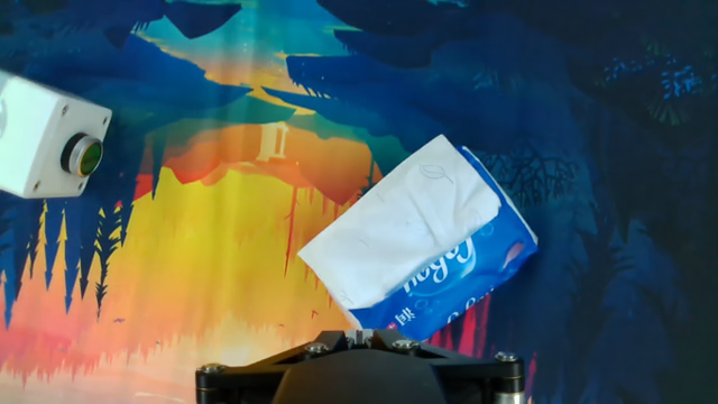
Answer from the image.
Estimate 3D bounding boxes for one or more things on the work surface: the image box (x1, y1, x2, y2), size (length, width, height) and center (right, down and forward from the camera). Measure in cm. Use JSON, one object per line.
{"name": "blue tissue pack", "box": [349, 147, 537, 341], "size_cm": [14.2, 8.3, 5.0], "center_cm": [6.7, 4.4, 37.6]}

